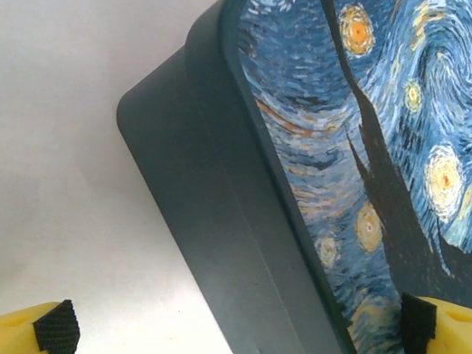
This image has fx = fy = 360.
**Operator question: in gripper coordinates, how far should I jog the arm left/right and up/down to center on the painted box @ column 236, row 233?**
You'd move 0.1 cm right and 2.2 cm up.

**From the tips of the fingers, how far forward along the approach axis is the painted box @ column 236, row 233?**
Something like 0.7 cm.

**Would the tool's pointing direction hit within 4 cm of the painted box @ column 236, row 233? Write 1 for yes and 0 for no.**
1

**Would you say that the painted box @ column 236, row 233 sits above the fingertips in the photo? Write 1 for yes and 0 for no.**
1.

